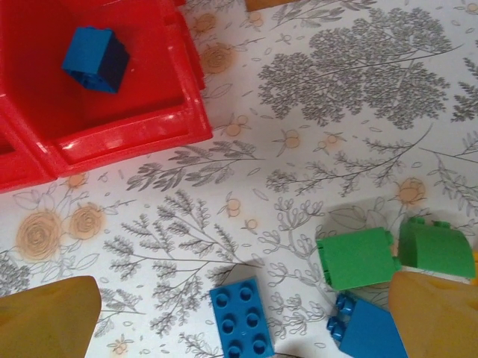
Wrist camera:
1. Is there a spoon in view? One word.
No
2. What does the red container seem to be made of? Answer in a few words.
Shiny plastic
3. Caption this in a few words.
Toy bricks and a red bin on a floral surface
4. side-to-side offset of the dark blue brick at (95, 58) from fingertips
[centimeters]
11.3 cm to the left
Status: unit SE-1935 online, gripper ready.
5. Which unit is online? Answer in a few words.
SE-1935
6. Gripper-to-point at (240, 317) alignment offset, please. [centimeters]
0.1 cm to the left and 8.8 cm down
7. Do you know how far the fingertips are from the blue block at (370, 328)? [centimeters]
11.4 cm
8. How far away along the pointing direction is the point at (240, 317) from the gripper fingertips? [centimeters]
6.2 cm
